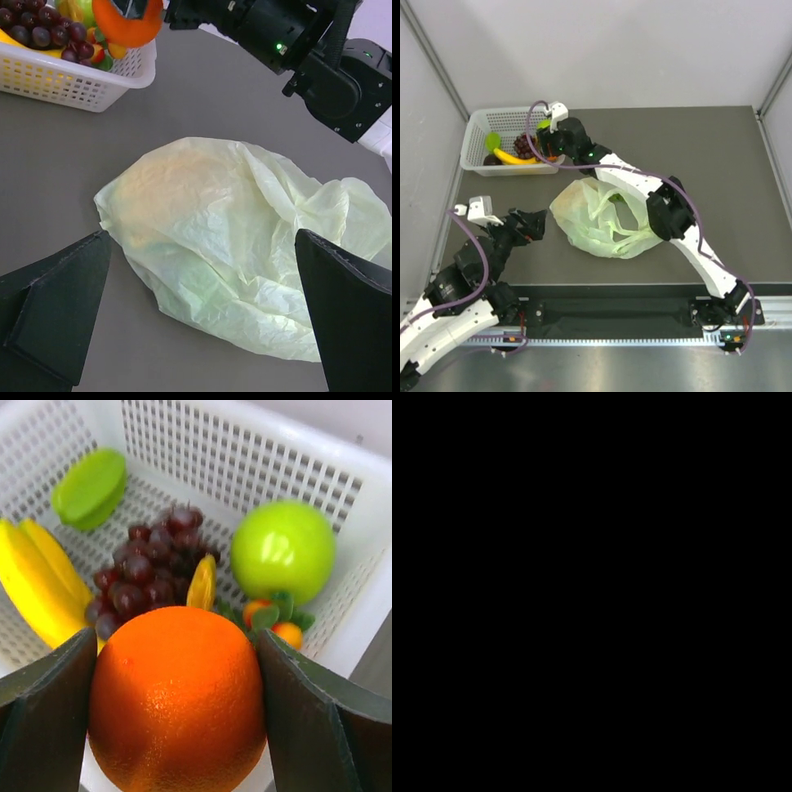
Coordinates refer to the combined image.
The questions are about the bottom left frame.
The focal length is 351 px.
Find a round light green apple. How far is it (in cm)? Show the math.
Position in the image: (282, 551)
Edge pixels: (231, 542), (335, 560)
Size in pixels = sqrt((335 - 231)^2 + (560 - 542)^2) = 106 px
Actual size ≈ 7.6 cm
Depth = focal length * actual size / size in pixels = 351 * 7.6 / 106 = 25.2 cm
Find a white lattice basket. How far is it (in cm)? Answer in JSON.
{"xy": [385, 489], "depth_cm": 22.7}
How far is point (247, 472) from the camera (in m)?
0.30
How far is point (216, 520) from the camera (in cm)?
34.7
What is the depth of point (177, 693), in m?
0.10
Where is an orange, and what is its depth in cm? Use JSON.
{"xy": [175, 704], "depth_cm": 9.8}
